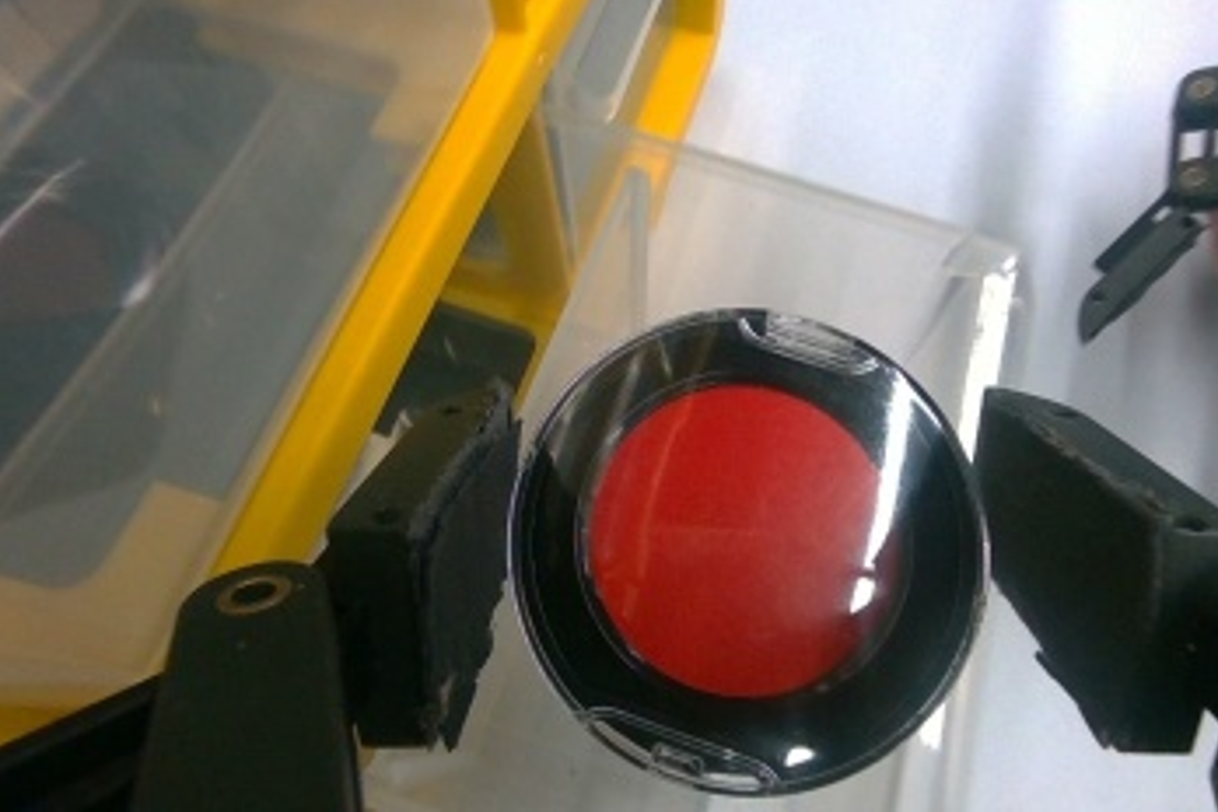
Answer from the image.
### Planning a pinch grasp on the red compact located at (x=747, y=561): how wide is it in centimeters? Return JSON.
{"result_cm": 5.2}

